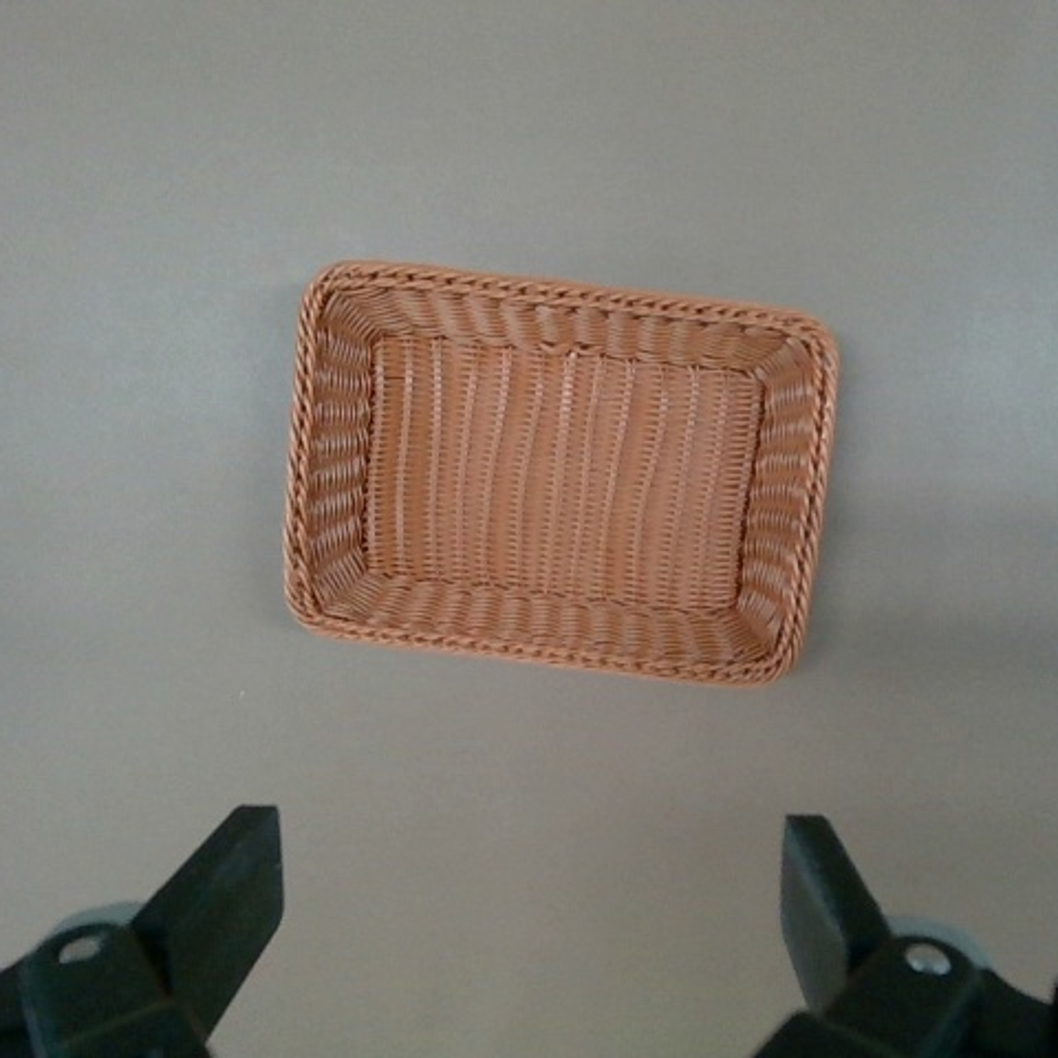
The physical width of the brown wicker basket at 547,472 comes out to 24.2 cm.
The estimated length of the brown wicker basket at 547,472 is 34.1 cm.
